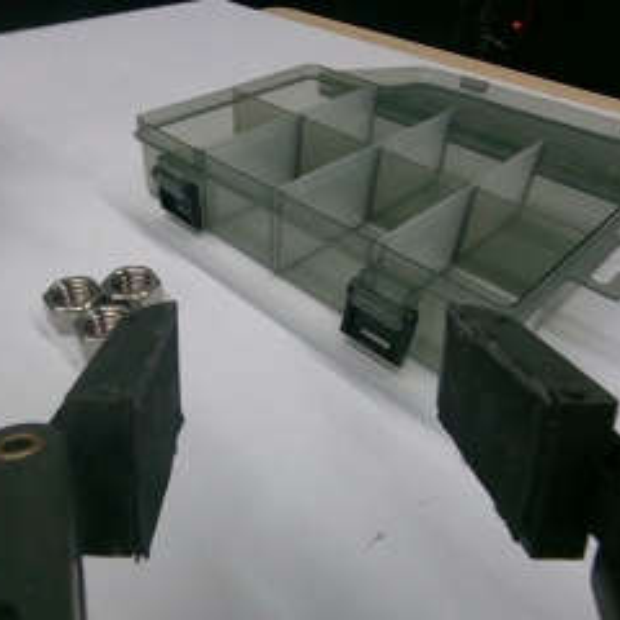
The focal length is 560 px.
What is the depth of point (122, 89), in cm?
41.4
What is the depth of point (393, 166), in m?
0.252
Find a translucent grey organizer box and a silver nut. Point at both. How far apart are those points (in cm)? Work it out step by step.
Translucent grey organizer box: pixel (417, 187), depth ≈ 24.7 cm
Silver nut: pixel (76, 293), depth ≈ 21.9 cm
Difference in the image plane ≈ 14.8 cm
Depth difference = 24.7 - 21.9 = 2.8 cm
Total distance = √(difference in the image plane² + depth difference²) = √(14.8² + 2.8²) = 15.1 cm
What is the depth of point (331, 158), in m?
0.278
